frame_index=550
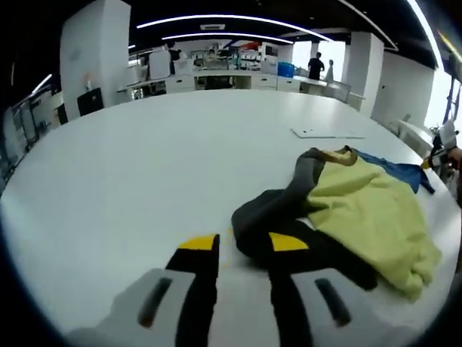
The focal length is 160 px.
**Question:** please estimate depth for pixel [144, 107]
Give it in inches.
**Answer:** 22.9

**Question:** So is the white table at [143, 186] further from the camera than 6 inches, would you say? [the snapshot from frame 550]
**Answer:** Yes

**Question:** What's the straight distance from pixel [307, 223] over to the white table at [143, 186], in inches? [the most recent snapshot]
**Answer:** 9.6

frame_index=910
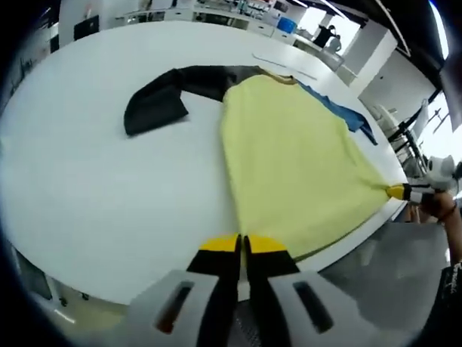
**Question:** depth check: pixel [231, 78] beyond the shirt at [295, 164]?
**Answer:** Yes

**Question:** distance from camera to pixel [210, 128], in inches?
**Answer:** 8.6

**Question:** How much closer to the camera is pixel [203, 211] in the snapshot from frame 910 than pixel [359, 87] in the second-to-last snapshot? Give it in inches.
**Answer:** 98.4

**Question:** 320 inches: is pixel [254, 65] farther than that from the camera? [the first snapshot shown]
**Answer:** No

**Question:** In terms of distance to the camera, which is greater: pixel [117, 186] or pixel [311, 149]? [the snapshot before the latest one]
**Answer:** pixel [311, 149]

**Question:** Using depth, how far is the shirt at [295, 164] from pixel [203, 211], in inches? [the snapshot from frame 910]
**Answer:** 5.6

